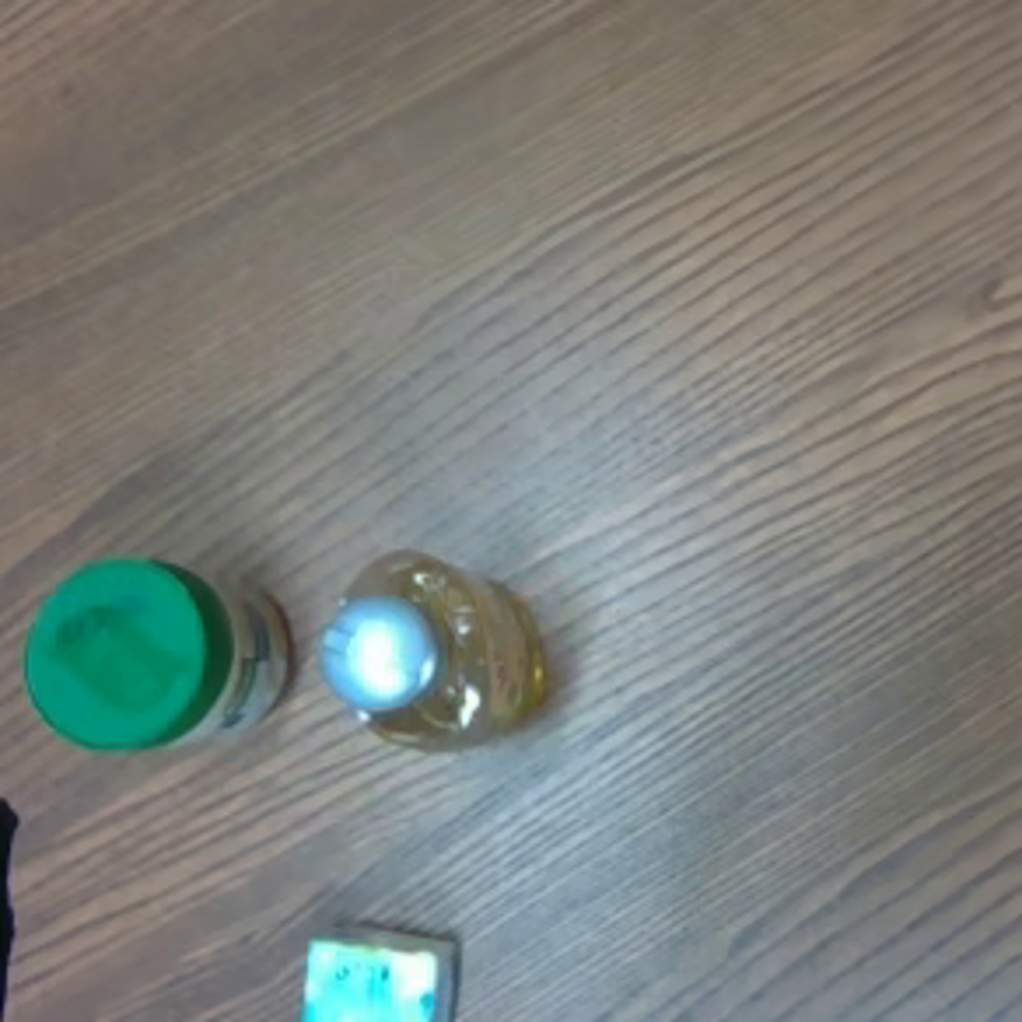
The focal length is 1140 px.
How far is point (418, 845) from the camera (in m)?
0.449
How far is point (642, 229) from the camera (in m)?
0.493
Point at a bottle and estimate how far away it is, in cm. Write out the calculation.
Location: (152, 656)
Edges: (26, 654), (288, 654)
Size in the image = 288 - 26 = 262 px
True size ≈ 9.7 cm
Depth = focal length * true size / size in the image = 1140 * 9.7 / 262 = 42.2 cm
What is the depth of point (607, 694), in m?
0.455
